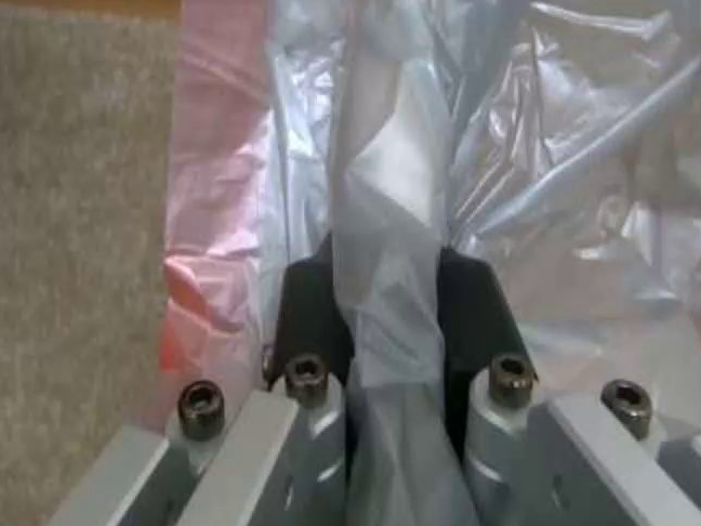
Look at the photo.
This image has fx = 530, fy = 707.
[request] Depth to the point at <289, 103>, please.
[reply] 13.8 centimeters
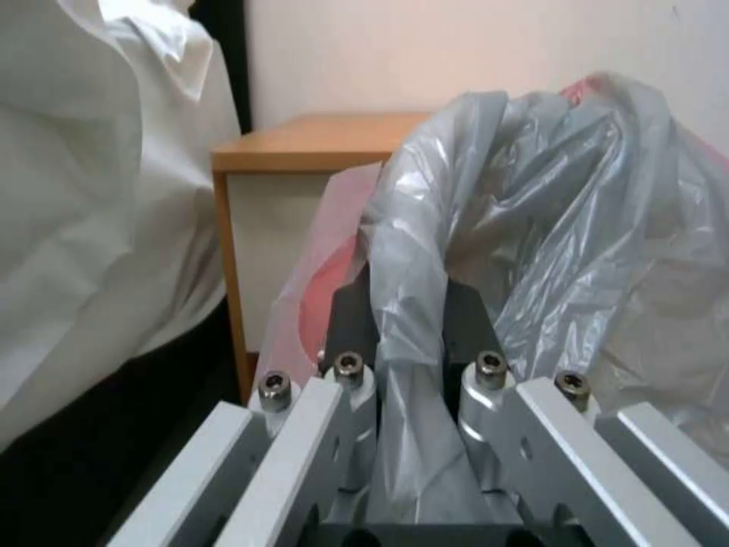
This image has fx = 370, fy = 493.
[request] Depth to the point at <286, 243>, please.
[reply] 35.6 centimeters
